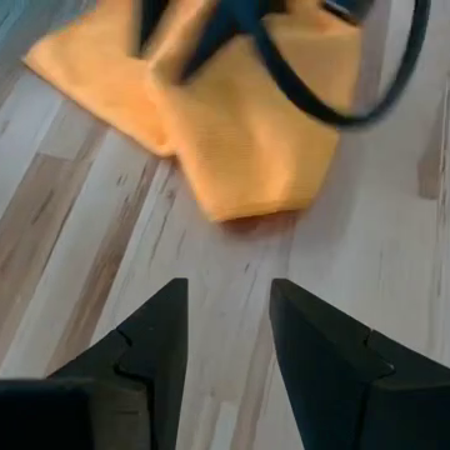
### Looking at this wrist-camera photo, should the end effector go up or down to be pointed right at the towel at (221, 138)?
up

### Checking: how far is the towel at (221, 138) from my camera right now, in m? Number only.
0.244

